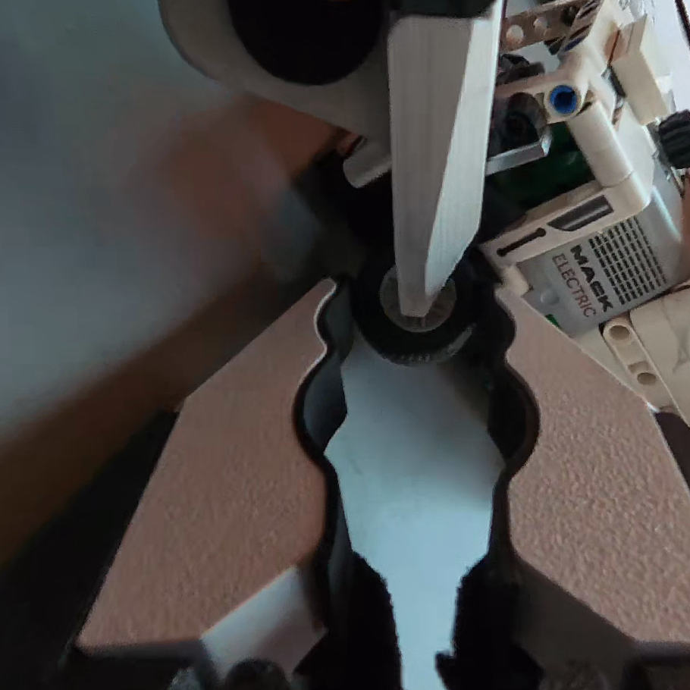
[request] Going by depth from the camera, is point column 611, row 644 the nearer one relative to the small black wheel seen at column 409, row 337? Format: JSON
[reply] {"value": true}
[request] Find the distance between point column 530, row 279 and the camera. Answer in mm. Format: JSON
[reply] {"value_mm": 143}
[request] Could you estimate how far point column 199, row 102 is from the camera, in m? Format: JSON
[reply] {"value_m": 0.141}
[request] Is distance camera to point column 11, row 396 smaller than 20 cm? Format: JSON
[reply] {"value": true}
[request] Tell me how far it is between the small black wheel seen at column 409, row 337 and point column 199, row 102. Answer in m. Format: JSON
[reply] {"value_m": 0.069}
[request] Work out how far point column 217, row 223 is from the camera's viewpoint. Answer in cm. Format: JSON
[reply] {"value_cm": 13.8}
